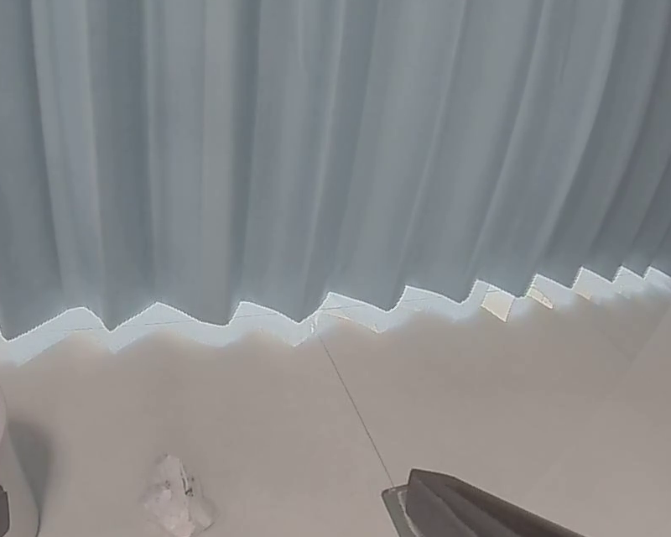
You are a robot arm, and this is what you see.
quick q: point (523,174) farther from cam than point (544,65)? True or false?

true

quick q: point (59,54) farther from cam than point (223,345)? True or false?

false

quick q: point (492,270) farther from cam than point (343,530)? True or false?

true

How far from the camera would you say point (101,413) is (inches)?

26

